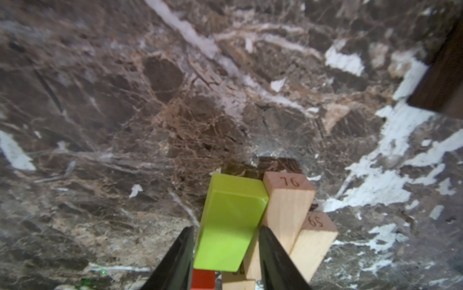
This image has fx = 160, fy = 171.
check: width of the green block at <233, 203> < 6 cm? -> yes
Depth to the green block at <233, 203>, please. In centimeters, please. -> 8.0 cm
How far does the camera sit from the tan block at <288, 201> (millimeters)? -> 86 mm
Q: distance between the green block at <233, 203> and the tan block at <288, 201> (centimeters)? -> 3.0 cm
